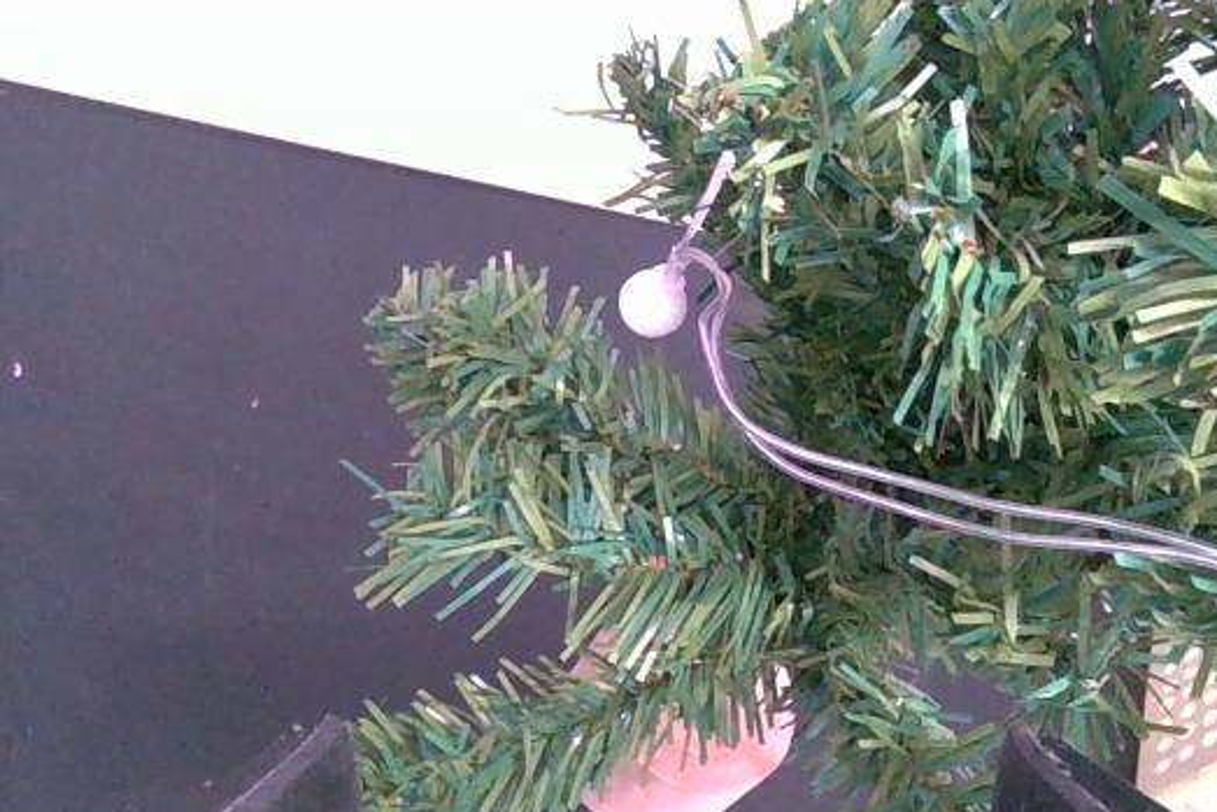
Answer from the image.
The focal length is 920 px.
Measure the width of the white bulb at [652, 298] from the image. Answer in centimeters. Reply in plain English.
The true width of the white bulb at [652, 298] is 1.5cm.
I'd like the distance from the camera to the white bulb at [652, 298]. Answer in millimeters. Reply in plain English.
The depth of the white bulb at [652, 298] is 204mm.
